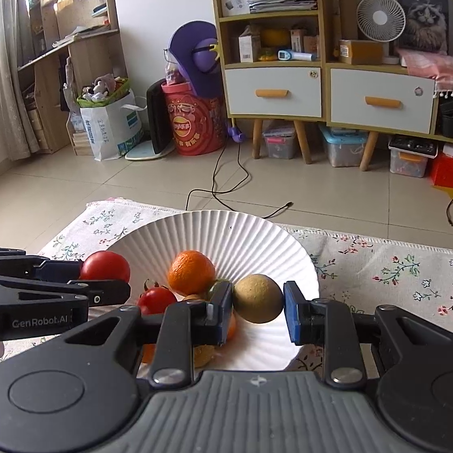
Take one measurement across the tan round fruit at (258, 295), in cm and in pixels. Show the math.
Real span ≈ 2.1 cm
Edge pixels: (258, 274), (258, 323)
Apparent span = 323 - 274 = 49 px
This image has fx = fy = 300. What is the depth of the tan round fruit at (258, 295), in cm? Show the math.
Distance = focal length · real span / apparent span = 300 · 2.1 / 49 = 12.9 cm
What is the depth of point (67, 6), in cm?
136.9
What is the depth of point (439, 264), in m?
0.257
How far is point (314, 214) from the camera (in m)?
0.896
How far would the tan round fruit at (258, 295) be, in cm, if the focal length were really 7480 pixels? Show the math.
Distance = focal length · real span / apparent span = 7480 · 2.1 / 49 = 320.6 cm
